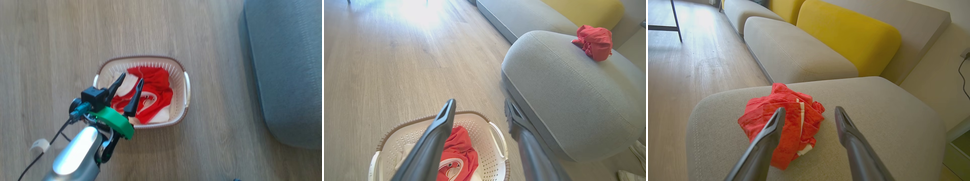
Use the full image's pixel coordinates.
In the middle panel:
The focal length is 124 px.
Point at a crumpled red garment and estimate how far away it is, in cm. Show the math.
Pixel: (595, 41)
Edge pixels: (577, 32), (611, 50)
Size in the image = sqrt((611 - 577)^2 + (50 - 32)^2) = 38 px
Real size: about 13.5 cm
Depth = focal length * real size / size in the image = 124 * 13.5 / 38 = 44.1 cm
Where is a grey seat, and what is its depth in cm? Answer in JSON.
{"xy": [565, 95], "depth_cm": 43.0}
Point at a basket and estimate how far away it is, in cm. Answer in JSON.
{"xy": [407, 124], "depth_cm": 30.9}
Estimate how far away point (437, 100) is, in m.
0.559
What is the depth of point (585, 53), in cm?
47.7
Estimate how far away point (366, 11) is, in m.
0.810
